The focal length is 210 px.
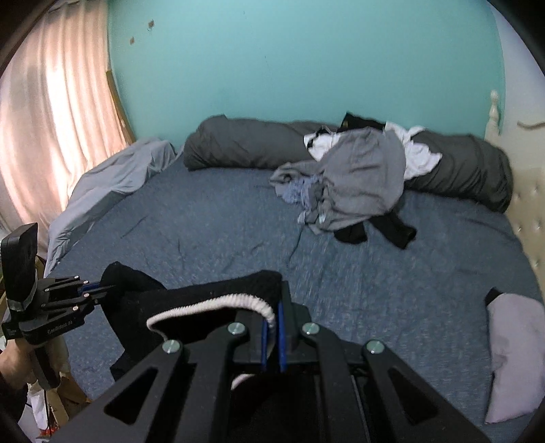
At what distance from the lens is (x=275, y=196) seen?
0.815 meters

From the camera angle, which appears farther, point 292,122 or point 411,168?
point 292,122

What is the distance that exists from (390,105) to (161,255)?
1231 mm

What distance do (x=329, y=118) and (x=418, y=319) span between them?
3.364ft

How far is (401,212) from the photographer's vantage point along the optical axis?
65.8cm

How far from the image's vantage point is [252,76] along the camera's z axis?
3.105ft

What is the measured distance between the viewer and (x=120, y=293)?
0.618 feet

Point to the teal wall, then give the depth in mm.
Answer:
(290, 61), 831 mm

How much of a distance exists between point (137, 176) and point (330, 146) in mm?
1133

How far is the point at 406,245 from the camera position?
54.5 cm

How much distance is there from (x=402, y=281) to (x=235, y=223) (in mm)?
555

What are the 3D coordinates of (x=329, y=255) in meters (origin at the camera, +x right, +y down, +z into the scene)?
(0.161, 0.057, 0.571)

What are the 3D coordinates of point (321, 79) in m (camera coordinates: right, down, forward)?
(0.256, -0.806, 0.848)

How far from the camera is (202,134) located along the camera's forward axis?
99.7cm

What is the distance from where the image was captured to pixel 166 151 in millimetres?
1256

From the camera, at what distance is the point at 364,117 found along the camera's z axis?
0.900 metres

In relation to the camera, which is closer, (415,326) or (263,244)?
(415,326)

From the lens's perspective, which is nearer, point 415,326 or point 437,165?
point 415,326
